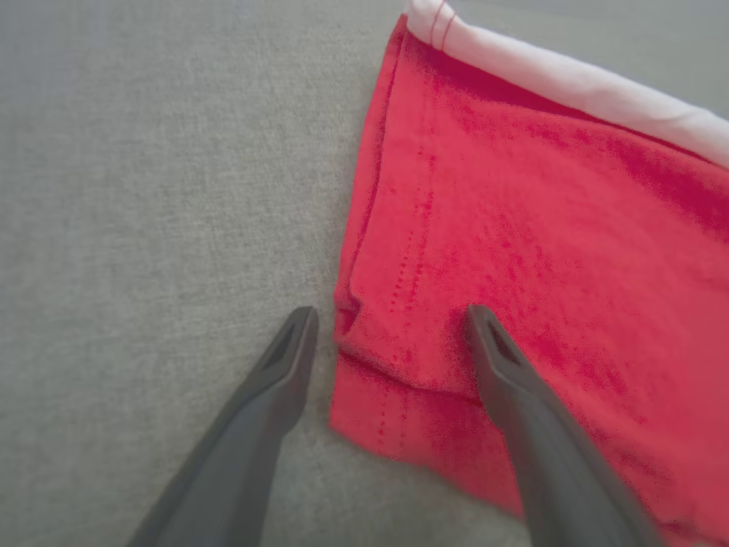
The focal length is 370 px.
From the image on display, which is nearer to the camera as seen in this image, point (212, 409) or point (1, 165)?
point (212, 409)

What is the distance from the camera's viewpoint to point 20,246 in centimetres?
10.8

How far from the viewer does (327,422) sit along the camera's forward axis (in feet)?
0.327

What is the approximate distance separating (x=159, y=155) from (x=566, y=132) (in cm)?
15.1

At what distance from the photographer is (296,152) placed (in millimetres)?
140

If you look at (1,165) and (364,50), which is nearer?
(1,165)

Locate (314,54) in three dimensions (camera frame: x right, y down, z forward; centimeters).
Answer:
(-2.3, -10.0, 17.0)

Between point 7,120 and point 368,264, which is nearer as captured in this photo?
point 368,264

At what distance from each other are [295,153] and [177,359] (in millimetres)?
80

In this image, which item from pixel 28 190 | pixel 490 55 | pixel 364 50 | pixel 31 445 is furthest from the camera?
pixel 364 50

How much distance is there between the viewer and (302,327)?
95 millimetres

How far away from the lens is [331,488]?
95 millimetres

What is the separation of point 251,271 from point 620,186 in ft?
0.470

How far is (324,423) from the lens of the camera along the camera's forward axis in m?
0.100

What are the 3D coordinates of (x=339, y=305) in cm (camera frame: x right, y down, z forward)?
(-0.7, 0.9, 11.0)

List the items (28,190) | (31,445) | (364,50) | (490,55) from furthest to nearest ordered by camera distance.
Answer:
1. (364,50)
2. (490,55)
3. (28,190)
4. (31,445)

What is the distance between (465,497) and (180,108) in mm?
158

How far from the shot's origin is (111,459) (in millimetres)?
90

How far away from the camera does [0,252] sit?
0.106 meters

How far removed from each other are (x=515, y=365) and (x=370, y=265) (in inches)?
1.82

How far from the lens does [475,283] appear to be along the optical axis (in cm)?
11.1

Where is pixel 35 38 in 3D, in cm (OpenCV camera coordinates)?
(-13.0, -9.3, 14.9)

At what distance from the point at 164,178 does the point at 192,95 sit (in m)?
0.042
